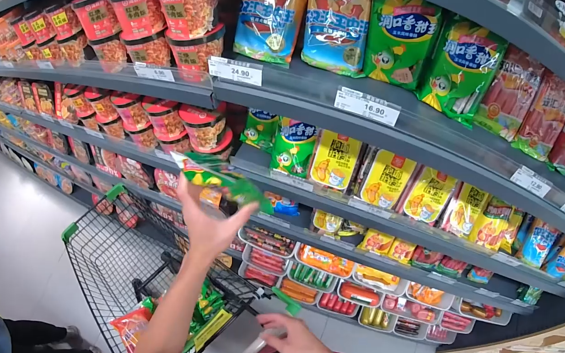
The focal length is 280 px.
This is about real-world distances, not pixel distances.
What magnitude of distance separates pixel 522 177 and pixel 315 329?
1413 millimetres

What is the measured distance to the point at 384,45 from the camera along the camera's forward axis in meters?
0.437

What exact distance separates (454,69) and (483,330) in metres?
1.228

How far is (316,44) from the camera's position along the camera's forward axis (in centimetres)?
46.8

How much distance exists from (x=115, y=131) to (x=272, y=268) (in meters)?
0.846

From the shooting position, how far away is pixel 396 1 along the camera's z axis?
0.372m

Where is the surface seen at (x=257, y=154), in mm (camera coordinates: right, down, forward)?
(-59, -54, 683)

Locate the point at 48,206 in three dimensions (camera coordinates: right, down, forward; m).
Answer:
(-1.743, 0.199, 1.577)

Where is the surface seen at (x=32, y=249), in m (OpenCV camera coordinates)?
(-1.959, 0.549, 1.519)

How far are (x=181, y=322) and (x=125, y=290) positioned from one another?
2.749 feet

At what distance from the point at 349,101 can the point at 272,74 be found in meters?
0.144

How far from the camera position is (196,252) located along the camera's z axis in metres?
0.432

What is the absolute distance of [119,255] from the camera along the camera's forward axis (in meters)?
1.080

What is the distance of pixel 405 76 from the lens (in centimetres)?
46.1

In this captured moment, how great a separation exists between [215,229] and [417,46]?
0.459 meters

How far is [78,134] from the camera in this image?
2.828ft

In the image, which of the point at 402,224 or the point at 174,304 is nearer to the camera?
the point at 174,304

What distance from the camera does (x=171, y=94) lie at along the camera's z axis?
0.548 m

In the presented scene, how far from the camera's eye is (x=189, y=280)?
42.4cm
